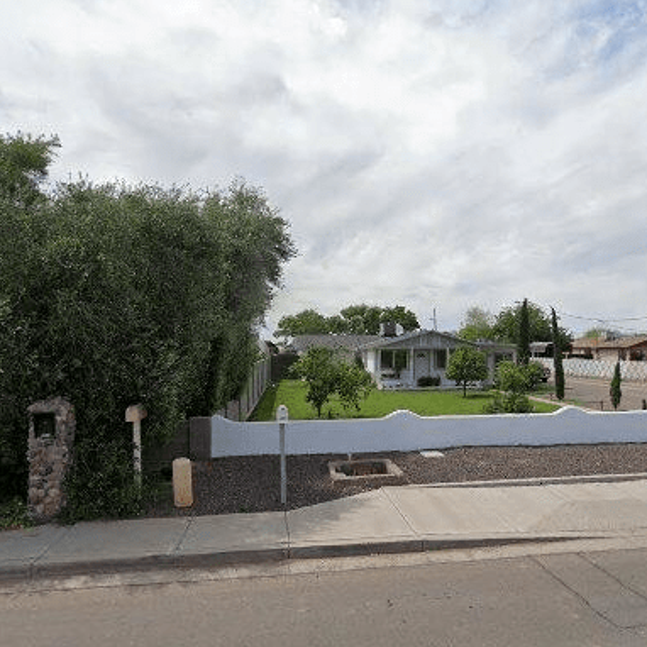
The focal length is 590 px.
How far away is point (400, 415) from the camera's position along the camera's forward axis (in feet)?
40.7

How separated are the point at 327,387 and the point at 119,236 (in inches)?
288

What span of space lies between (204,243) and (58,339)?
2.89m

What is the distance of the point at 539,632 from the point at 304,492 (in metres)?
5.10

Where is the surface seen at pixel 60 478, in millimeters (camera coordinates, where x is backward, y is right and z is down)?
(-7980, -3403, 2050)

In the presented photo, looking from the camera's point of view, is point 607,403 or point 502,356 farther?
point 502,356

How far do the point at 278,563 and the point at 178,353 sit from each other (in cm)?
380

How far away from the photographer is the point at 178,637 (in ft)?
15.4

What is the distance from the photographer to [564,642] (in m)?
4.23

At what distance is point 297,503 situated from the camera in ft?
27.7

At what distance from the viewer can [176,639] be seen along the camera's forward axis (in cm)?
466

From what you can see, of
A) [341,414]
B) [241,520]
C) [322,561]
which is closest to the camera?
[322,561]

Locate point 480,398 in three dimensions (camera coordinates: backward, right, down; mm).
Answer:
(-27756, 7570, 3680)

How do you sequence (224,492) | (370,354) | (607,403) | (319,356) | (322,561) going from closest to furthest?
(322,561) → (224,492) → (319,356) → (607,403) → (370,354)

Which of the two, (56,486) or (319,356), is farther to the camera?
(319,356)

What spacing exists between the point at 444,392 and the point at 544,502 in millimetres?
23923

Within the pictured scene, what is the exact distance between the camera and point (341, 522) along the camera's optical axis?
743 cm

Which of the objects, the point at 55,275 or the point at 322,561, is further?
the point at 55,275

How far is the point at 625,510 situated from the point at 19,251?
881 centimetres

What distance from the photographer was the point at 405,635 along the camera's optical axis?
14.8ft

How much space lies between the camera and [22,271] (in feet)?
26.9

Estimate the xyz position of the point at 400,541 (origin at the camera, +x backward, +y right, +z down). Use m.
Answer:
(-6.67, 0.90, 2.52)

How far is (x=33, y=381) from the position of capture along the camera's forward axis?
8169 millimetres
